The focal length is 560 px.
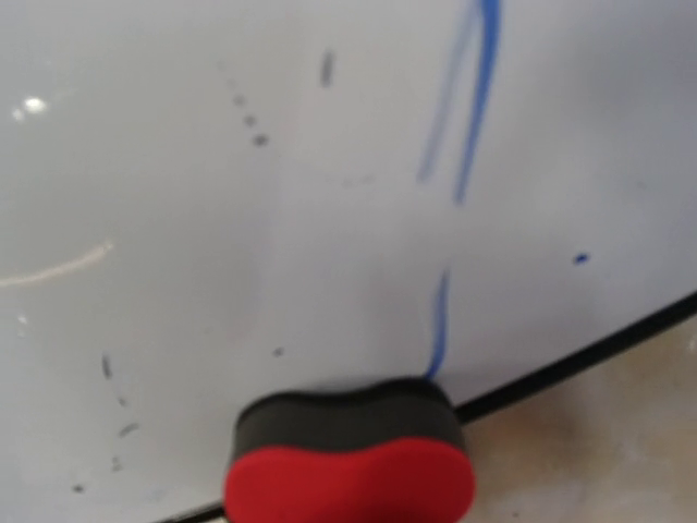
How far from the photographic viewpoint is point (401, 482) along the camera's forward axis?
81mm

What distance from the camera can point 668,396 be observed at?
0.13 metres

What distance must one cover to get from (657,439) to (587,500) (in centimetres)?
2.4

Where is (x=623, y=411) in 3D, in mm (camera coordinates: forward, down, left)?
(130, 38, -72)

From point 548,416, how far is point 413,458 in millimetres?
69

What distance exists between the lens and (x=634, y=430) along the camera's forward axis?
0.426ft

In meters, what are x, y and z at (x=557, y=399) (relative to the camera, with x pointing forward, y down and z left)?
(0.133, 0.035, -0.054)

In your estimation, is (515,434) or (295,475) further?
(515,434)

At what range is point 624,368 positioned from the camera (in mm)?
130

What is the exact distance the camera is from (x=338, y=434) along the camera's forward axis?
0.09 meters

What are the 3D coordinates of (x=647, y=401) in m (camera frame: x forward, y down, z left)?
(0.129, 0.036, -0.078)

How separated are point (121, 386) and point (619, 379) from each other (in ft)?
0.38

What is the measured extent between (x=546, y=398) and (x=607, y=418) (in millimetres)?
17

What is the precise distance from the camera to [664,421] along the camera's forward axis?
0.13 meters

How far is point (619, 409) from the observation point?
13.0 centimetres

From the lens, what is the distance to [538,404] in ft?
0.44

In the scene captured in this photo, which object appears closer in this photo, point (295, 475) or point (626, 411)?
point (295, 475)

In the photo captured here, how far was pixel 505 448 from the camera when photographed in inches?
5.33
